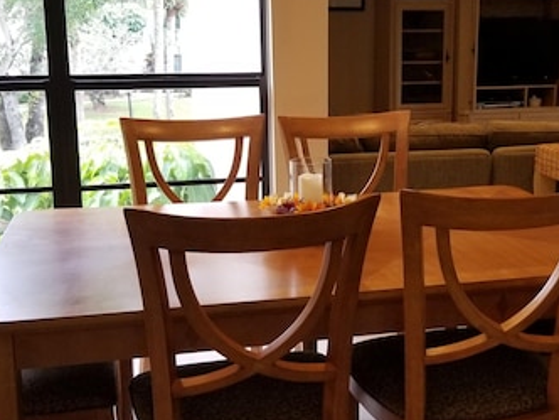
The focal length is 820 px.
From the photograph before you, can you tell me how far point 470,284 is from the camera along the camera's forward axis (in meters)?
1.76

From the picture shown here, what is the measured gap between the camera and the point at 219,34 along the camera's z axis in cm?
361

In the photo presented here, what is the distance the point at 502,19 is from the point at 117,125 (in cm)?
427

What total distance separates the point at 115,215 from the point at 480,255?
107 centimetres

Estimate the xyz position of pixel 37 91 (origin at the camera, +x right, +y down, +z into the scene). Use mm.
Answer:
(-983, -485, 3513)

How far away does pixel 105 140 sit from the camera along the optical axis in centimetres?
362

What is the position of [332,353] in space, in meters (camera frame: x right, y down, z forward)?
(0.11, 0.29, 1.70)

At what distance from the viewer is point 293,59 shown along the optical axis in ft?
11.2

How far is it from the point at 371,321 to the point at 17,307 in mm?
725

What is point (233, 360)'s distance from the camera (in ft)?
5.37

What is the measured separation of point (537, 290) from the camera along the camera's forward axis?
6.02ft

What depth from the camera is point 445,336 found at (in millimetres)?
2217

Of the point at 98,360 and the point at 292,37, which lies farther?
the point at 292,37

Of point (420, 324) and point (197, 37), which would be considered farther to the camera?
point (197, 37)

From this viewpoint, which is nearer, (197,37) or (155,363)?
(155,363)

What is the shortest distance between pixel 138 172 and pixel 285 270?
3.18 feet

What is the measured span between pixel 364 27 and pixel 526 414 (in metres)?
5.51

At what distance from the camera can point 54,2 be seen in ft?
11.3

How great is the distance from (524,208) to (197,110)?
228 cm

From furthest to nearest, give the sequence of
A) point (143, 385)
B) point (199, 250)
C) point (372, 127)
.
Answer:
point (372, 127) > point (143, 385) > point (199, 250)

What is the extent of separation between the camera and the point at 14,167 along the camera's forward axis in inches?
141

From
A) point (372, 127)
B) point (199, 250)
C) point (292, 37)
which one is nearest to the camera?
point (199, 250)

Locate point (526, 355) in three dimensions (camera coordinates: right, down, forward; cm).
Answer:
(62, 36, 202)
